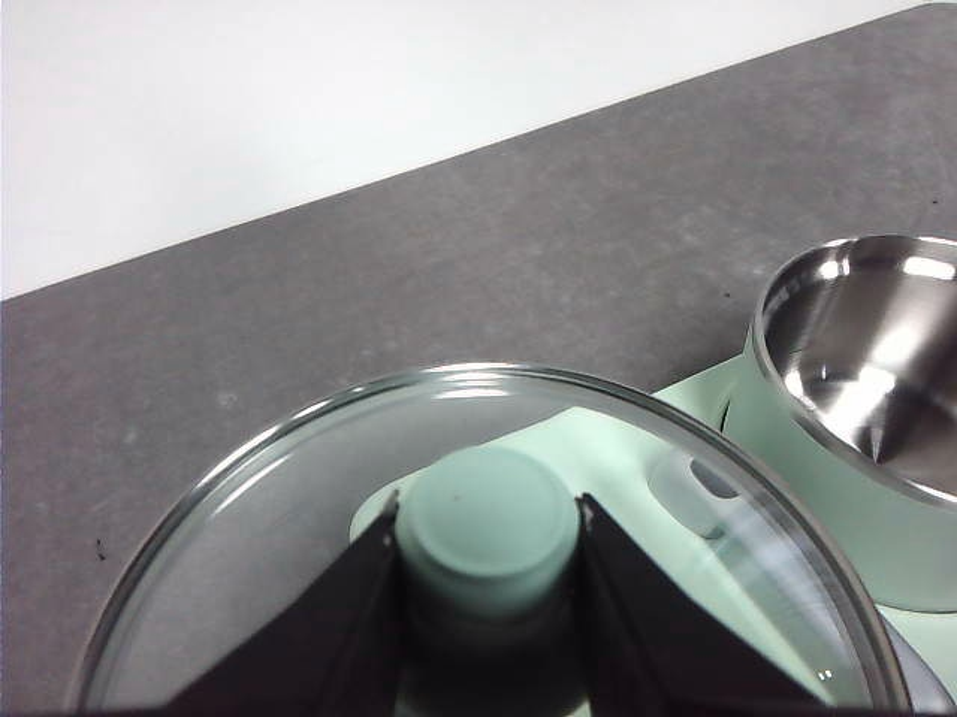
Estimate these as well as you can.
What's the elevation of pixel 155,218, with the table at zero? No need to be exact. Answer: It's 29 mm up.
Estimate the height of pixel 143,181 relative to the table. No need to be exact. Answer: It's 64 mm up.
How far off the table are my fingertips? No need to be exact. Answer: The drop is 252 mm.
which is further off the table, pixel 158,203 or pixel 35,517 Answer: It's pixel 158,203.
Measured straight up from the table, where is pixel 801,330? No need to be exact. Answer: It's 107 mm up.
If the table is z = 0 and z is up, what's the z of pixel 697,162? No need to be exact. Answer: Its height is 0 mm.
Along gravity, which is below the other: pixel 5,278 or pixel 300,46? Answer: It's pixel 5,278.
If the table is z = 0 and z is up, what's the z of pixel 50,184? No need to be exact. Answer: It's 83 mm up.
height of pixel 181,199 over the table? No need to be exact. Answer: It's 39 mm up.
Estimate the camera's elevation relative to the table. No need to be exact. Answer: It's 363 mm up.
